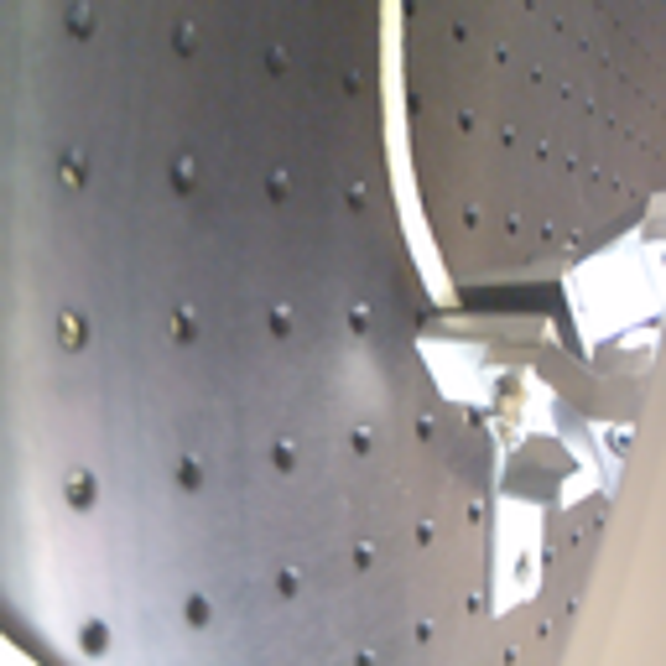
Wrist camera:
> Checking: how far is the spot at pixel (288,28) from my camera right now? Roughly is fine.
Approx. 13 cm
> Checking: how far is the spot at pixel (163,148) from my camera right now? Roughly is fine.
Approx. 11 cm
> Checking: how far is the spot at pixel (44,554) from my camera right now? Roughly is fine.
Approx. 10 cm
> Checking: how far is the spot at pixel (252,569) from my camera right now? Roughly is fine.
Approx. 12 cm
> Checking: how far is the spot at pixel (319,91) from my camera right now? Roughly is fine.
Approx. 14 cm
> Checking: how far is the spot at pixel (455,210) from my camera right now? Roughly is fine.
Approx. 17 cm
> Is the gap between the camera and the spot at pixel (455,574) smaller than 40 cm?
Yes
> What is the Euclidean distance between the spot at pixel (288,28) and the spot at pixel (44,554)? Roughly is fine.
Approx. 11 cm
